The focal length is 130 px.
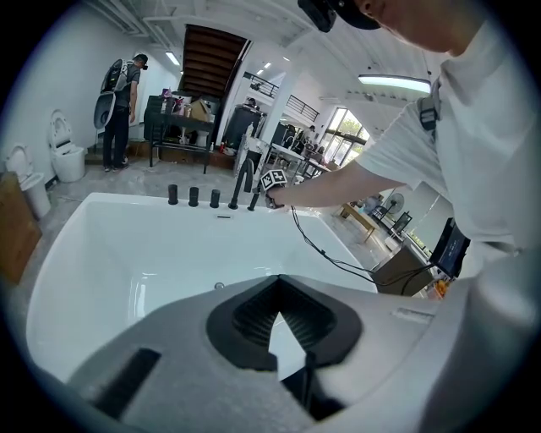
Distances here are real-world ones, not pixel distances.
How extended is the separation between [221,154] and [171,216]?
230.8 cm

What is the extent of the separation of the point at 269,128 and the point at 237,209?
2368 millimetres

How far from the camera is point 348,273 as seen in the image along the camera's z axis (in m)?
0.657

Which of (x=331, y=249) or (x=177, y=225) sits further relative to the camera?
(x=331, y=249)

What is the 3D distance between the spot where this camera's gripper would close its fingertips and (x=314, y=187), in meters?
0.331

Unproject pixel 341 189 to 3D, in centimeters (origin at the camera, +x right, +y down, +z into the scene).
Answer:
(18.7, -7.0, 32.8)

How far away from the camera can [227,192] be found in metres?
1.867

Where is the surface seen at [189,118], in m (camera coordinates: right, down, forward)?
(-1.248, -1.411, 1.422)

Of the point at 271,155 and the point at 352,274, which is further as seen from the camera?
the point at 271,155

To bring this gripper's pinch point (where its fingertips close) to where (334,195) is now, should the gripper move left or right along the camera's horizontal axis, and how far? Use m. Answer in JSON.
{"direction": "right", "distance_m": 0.167}

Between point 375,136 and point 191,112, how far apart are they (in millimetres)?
5463

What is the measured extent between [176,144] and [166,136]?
39.1 cm

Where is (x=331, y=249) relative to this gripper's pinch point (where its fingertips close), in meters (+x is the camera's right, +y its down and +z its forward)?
(0.368, 0.175, 0.671)

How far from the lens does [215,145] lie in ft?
7.775

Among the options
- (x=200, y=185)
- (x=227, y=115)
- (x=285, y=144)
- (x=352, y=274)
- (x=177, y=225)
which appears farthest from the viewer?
(x=285, y=144)

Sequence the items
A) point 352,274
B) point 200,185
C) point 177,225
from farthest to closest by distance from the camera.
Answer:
point 200,185, point 352,274, point 177,225

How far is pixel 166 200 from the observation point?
49.2 cm

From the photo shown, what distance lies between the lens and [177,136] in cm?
180.9

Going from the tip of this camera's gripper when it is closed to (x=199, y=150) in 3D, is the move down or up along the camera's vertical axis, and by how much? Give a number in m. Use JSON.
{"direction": "up", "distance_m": 1.171}

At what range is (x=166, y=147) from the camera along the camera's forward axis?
1.590 metres

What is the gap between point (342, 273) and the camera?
645 millimetres

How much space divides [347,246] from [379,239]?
196.1cm

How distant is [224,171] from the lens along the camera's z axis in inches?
95.28

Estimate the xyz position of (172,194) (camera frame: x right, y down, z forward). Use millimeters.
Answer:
(-445, -89, 472)

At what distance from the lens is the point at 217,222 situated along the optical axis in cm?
59.7

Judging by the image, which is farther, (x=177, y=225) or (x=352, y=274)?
(x=352, y=274)

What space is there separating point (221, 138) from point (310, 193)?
2752 millimetres
